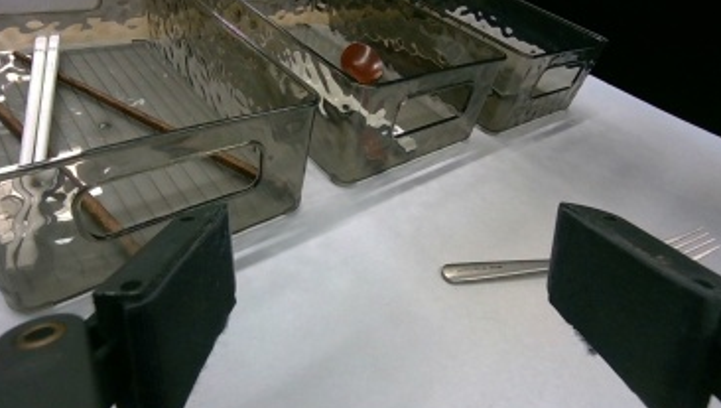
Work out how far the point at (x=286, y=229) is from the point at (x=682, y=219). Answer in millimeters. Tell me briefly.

That's roughly 322 millimetres.

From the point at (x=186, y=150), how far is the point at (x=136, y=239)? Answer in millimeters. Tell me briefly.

roughly 50 millimetres

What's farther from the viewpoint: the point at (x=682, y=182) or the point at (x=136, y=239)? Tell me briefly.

The point at (x=682, y=182).

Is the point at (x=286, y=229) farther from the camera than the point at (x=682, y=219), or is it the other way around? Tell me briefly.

the point at (x=682, y=219)

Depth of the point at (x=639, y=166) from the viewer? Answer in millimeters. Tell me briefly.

403 millimetres, roughly.

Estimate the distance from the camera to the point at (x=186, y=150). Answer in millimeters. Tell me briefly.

Approximately 182 millimetres.

